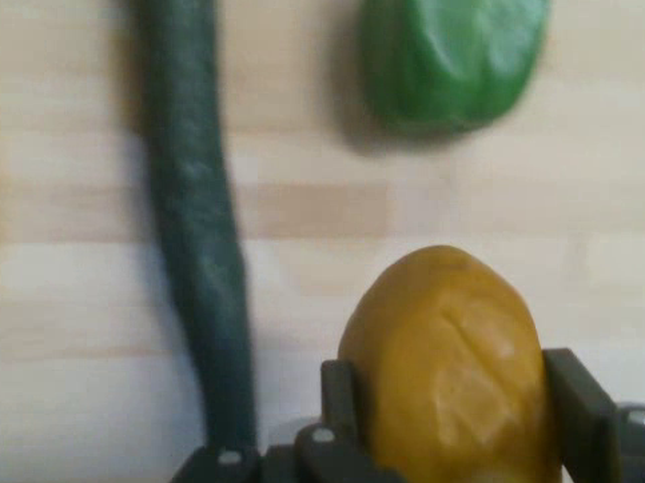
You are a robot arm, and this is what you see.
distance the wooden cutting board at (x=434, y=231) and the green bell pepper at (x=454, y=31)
3.5 inches

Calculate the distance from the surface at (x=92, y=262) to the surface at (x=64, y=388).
2.0 inches

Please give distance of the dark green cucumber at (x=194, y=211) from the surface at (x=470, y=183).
4.9 inches

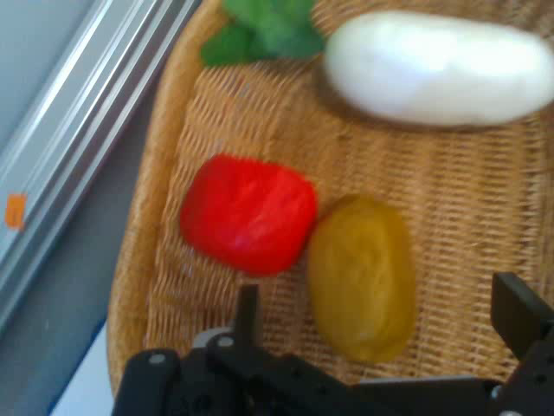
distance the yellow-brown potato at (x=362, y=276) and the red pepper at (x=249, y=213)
2.6 inches

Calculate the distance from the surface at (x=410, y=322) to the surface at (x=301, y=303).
2.6 inches

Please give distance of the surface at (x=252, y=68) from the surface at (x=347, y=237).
5.3 inches

